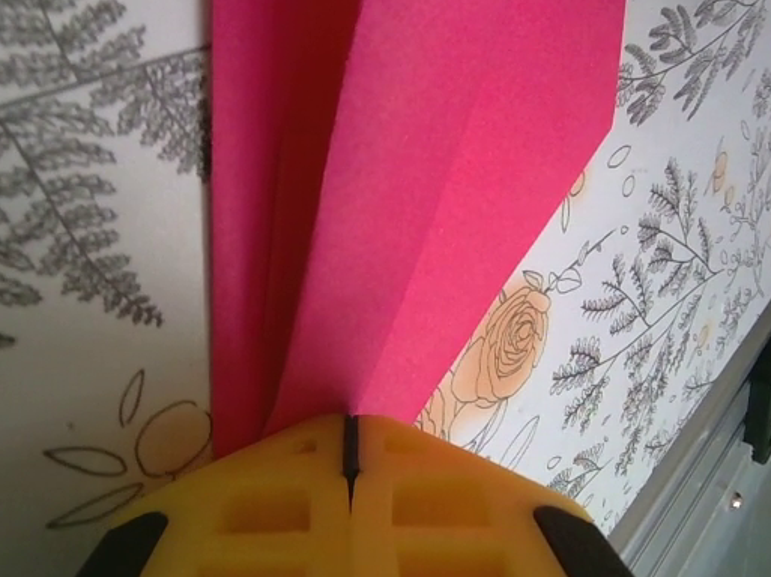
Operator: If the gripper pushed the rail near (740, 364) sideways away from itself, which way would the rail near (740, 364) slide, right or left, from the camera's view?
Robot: right
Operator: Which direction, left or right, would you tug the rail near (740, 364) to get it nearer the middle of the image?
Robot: left
